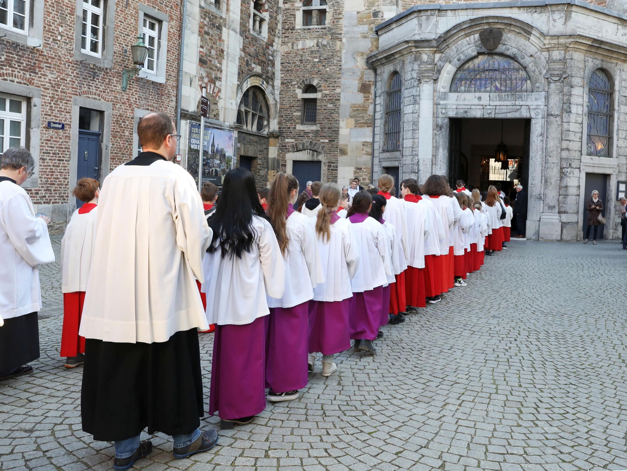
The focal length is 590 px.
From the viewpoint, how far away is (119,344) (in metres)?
3.45

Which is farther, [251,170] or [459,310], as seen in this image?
[251,170]

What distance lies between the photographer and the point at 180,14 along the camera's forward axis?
18.4 m

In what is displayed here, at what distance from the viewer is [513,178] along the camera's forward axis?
94.1 ft

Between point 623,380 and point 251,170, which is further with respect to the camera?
point 251,170

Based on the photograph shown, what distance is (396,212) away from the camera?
8.18 metres

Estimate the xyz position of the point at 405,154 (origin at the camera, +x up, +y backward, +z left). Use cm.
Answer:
(285, -2106, -327)

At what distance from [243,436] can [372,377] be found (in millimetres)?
1729

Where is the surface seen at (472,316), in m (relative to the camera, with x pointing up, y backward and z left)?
(-1.11, -8.14, -2.19)

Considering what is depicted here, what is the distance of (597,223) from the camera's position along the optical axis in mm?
18879

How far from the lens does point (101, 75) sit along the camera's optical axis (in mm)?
15832

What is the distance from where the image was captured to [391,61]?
22172mm

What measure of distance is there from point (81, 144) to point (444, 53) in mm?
12225

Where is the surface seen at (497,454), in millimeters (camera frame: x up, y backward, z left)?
(-1403, -3789, -1177)

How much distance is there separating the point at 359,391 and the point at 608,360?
282cm

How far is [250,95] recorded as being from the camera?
75.8 ft

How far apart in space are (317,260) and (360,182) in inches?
743

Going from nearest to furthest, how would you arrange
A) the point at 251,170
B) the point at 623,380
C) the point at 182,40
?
the point at 623,380 < the point at 182,40 < the point at 251,170

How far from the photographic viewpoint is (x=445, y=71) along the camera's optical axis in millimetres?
20441

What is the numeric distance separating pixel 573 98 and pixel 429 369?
1683cm

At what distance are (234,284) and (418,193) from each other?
16.3ft

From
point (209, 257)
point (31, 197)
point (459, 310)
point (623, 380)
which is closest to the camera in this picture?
point (209, 257)

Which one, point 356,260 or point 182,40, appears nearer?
point 356,260
